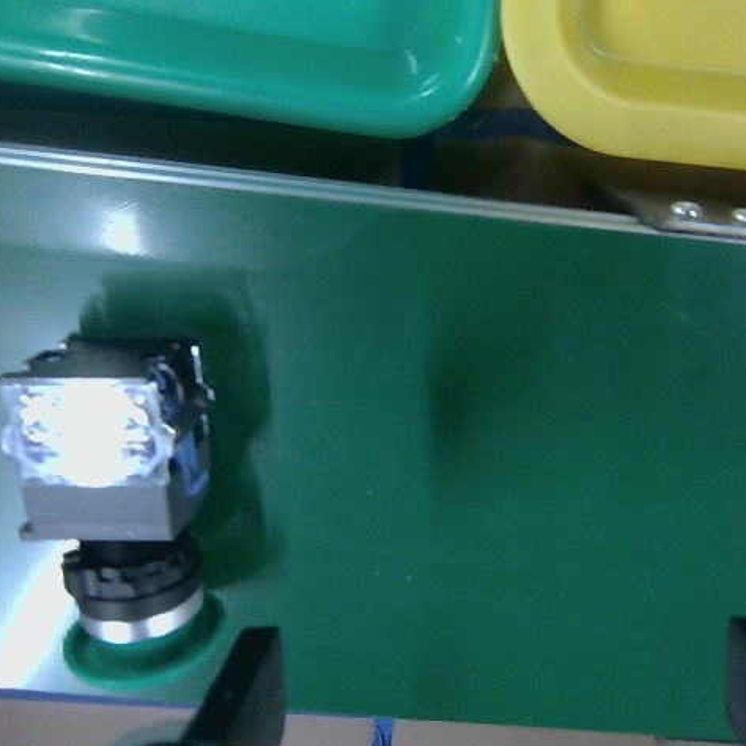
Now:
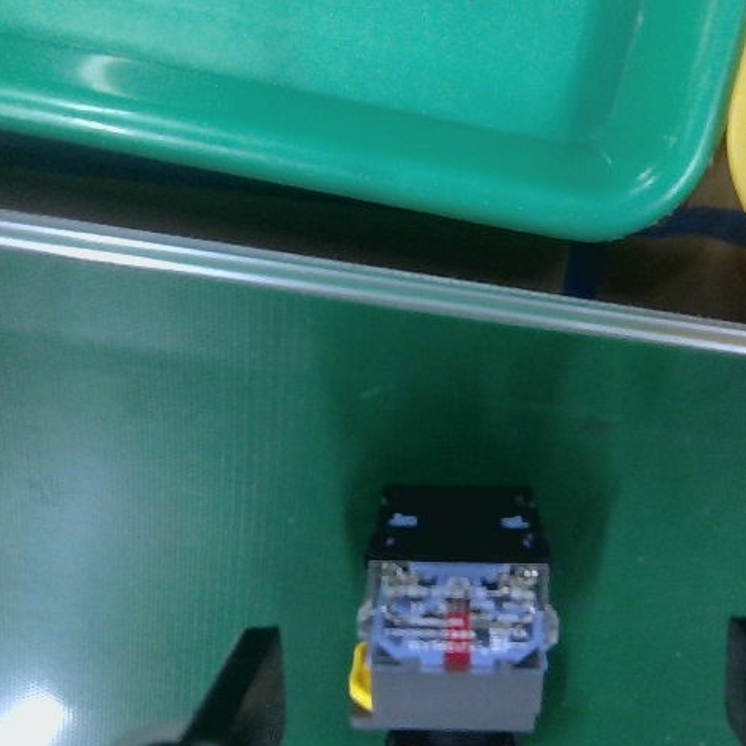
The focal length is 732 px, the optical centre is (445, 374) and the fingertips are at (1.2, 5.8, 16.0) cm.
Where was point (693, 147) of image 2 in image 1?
[477, 44]
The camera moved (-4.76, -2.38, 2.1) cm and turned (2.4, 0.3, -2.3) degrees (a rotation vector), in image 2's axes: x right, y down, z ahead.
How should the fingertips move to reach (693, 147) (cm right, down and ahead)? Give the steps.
In image 1: (477, 44)
Lens distortion: small
With the camera's turn undone = (477, 44) rotated by (-2.4, -0.3, 2.3) degrees = (485, 82)
Shift in x = 485 - 693 = -208 px
Pixels from centre = 485 - 445 = 40 px
Depth = (focal length * move right - pixels from centre * move ahead) / shift = (732 * (-4.76) - 40 * 2.1) / (-208) = (-3484.32 - 84) / (-208) = -3568.32 / (-208) = 17.2 cm
Right of the camera = (x - centre x) * depth / focal length = (693 - 445) * 17.2 / 732 = 5.8 cm
Down from the camera = (y - centre y) * depth / focal length = (147 - 374) * 17.2 / 732 = -5.3 cm
From the fingertips = (right, down, depth) - fingertips = (5.8, -5.3, 17.2) - (1.2, 5.8, 16.0) = (4.6, -11.1, 1.2) cm
Between the fingers? no
